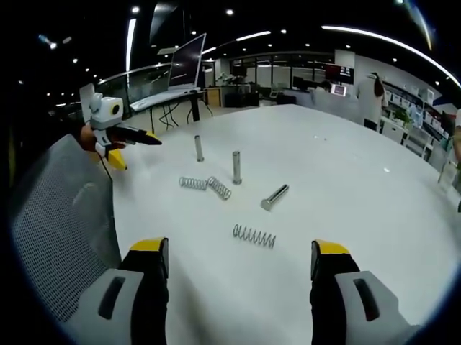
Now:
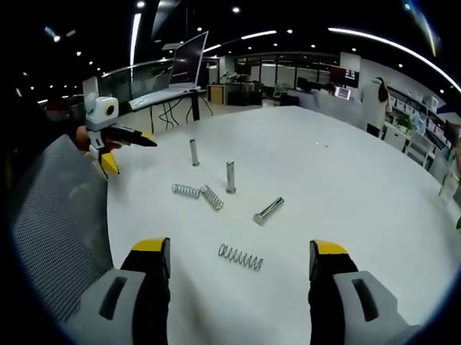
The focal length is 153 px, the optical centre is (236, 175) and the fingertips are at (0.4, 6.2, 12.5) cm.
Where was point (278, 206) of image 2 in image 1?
[283, 192]
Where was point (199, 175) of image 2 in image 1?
[204, 170]
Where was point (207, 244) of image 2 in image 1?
[218, 231]
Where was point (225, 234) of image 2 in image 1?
[234, 220]
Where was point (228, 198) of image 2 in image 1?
[235, 189]
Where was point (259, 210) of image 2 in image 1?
[266, 196]
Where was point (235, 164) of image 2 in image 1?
[241, 155]
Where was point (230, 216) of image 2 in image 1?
[238, 205]
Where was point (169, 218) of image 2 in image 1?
[177, 211]
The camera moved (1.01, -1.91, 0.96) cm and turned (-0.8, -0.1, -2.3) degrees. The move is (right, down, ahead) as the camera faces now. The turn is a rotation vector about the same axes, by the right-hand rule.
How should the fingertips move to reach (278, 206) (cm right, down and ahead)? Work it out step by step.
In image 1: (283, 192)
Lens distortion: small
With the camera's turn undone = (283, 192) rotated by (0.8, 0.1, 2.3) degrees = (283, 192)
Parallax in y = 192 - 206 = -14 px
Pixels from centre = 192 - 175 = 17 px
Depth = (focal length · move down - pixels from centre · move ahead) / parallax = (153 · (-1.91) - 17 · 0.96) / (-14) = (-292.23 - 16.32) / (-14) = -308.55 / (-14) = 22.0 cm
Right of the camera ≈ 6.3 cm
Down from the camera ≈ 4.6 cm
From the fingertips = (right, down, depth) - fingertips = (6.3, 4.6, 22.0) - (0.4, 6.2, 12.5) = (5.9, -1.6, 9.5) cm
If I closed now, would that point be between the fingertips? no
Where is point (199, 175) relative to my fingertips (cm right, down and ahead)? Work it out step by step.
In image 1: (204, 170)
Lens distortion: small
With the camera's turn undone = (204, 170) rotated by (0.8, 0.1, 2.3) degrees = (205, 167)
Parallax in y = 167 - 175 = -8 px, too small to triangulate
Depth ≈ 29.9 cm
Right of the camera ≈ -7.4 cm
Down from the camera ≈ 0.0 cm
From the fingertips = (right, down, depth) - fingertips = (-7.4, 0.0, 29.9) - (0.4, 6.2, 12.5) = (-7.8, -6.2, 17.4) cm
If I closed now, would that point be between the fingertips? no
